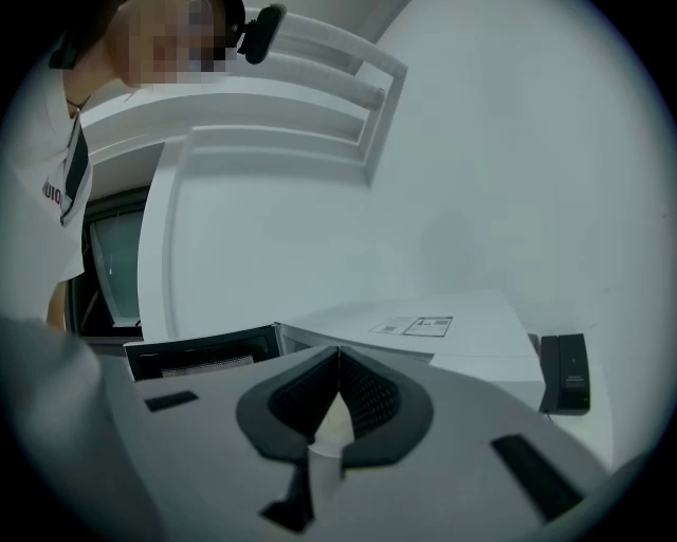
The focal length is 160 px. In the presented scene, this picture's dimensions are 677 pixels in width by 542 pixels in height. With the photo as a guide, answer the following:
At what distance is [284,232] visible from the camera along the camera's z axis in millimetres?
603

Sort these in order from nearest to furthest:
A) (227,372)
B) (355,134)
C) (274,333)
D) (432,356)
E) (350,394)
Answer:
(227,372)
(350,394)
(432,356)
(274,333)
(355,134)

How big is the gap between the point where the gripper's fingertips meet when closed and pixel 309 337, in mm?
156

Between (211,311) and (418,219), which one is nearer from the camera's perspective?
(211,311)

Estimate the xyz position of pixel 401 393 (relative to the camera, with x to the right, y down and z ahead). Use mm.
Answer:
(25, 51, 53)

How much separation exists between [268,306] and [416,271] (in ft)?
1.904

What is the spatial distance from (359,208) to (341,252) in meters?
0.268

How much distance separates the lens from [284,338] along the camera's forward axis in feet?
1.084

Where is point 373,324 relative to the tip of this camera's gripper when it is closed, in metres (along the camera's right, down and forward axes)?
(0.056, 0.029, 0.112)

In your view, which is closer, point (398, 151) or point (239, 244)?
point (239, 244)

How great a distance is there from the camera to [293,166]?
2.197 feet

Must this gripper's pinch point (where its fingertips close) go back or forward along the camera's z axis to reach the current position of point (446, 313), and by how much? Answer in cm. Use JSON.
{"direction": "forward", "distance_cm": 8.5}

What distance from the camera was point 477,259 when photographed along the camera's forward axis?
39.3 cm

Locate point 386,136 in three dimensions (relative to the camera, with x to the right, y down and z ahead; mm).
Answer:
(234, -652, 653)

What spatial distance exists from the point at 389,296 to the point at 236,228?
0.725 m

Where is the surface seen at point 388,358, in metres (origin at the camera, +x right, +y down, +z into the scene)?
(0.030, 0.056, 0.088)

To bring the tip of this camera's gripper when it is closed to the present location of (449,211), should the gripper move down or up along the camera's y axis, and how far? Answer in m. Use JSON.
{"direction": "up", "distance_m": 0.240}

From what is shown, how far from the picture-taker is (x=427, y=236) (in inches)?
21.68

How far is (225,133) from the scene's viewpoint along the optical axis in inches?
21.18

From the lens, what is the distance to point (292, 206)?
63.6cm

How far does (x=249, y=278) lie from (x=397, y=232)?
0.629 metres

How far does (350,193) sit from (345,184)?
0.054m

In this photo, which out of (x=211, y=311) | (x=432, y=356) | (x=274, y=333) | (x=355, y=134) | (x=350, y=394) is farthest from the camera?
(x=355, y=134)

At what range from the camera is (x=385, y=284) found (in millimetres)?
777

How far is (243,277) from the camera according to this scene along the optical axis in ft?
1.680

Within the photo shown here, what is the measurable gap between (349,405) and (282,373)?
54 mm

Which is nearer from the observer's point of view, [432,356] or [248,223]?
[432,356]
